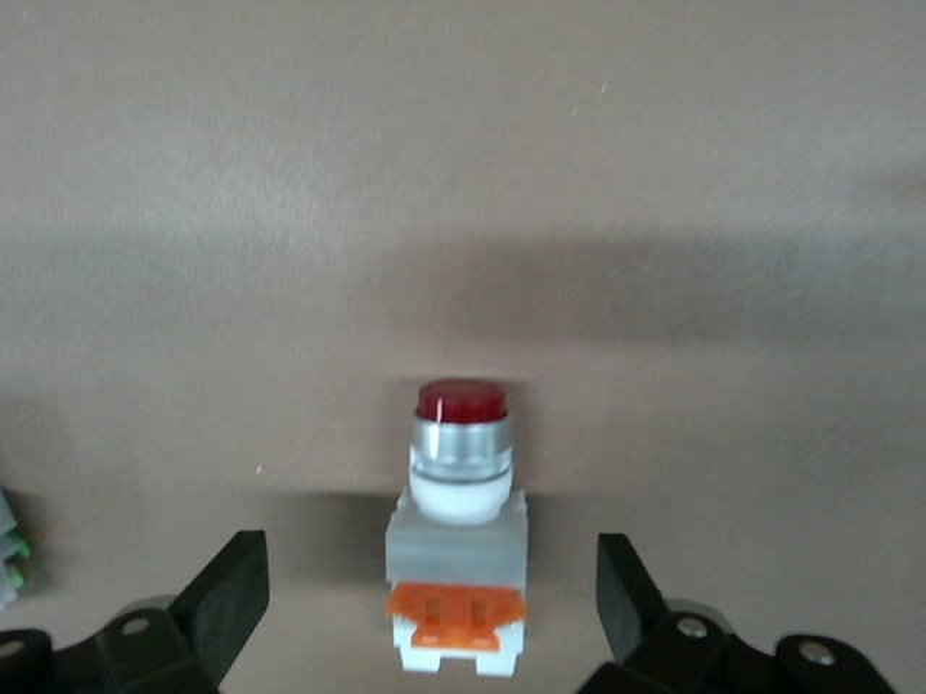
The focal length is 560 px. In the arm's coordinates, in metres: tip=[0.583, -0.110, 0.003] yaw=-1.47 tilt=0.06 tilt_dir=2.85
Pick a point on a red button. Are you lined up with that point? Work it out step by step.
Red button: pixel (459, 544)
Where the gripper would land: (432, 565)
Gap right in the picture: about 0.010 m
Gap up in the picture: about 0.015 m
Picture right, in the arm's axes = (cos(yaw), sin(yaw)) = (cos(-1.47), sin(-1.47)) = (0.101, -0.995)
Picture up, in the arm's axes = (-sin(yaw), cos(yaw)) = (0.995, 0.101)
Move = gap right * picture right + gap up * picture up = 0.010 * (0.101, -0.995) + 0.015 * (0.995, 0.101) = (0.016, -0.008) m
New position = tip + move = (0.583, -0.110) + (0.016, -0.008) = (0.599, -0.118) m
Distance to move = sqrt(0.016^2 + (-0.008)^2) = 0.018 m
Lined up (within 0.02 m)? 0.018 < 0.02, so yes
